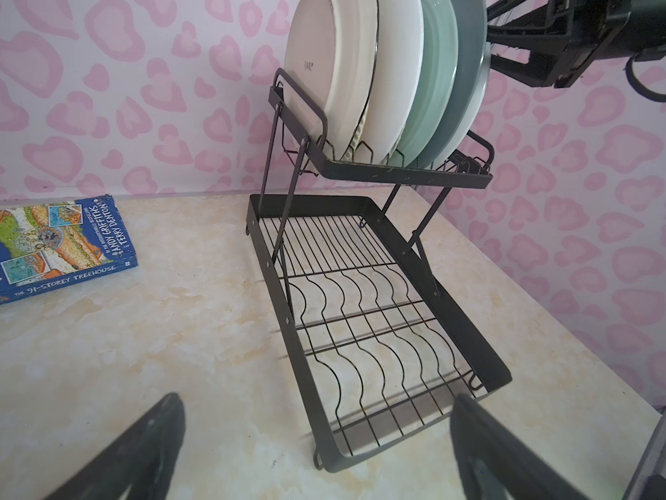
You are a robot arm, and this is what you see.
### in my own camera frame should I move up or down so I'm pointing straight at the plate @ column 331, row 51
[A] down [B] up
B

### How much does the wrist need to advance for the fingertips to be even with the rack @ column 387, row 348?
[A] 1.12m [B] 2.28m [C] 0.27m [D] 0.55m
C

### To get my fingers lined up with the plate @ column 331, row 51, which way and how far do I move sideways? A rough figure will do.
right by 0.02m

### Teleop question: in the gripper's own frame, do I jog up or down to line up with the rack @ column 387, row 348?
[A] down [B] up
A

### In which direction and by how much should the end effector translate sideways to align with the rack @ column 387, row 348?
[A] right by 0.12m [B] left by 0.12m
A

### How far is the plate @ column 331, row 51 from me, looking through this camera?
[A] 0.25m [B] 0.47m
A

